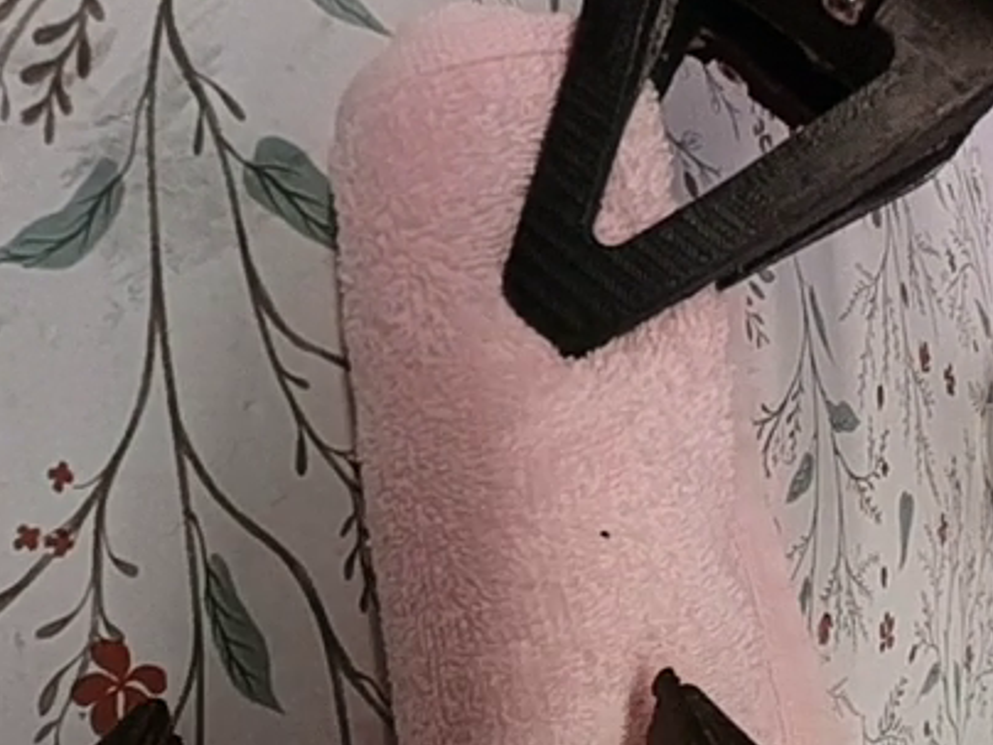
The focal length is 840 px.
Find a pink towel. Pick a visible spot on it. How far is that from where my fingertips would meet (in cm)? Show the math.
Where the fingertips would meet: pixel (417, 734), depth ≈ 9.3 cm
Pink towel: pixel (569, 539), depth ≈ 10.5 cm
Ahead = object depth - fingertip depth = 10.5 - 9.3 = 1.2 cm
Right of the fingertips ≈ 2.0 cm
Down from the fingertips ≈ -2.2 cm
Total distance = √(ahead² + right² + down²) = √(1.2² + 2.0² + (-2.2)²) = 3.2 cm
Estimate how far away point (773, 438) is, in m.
0.231
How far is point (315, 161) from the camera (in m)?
0.151
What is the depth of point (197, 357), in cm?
13.1
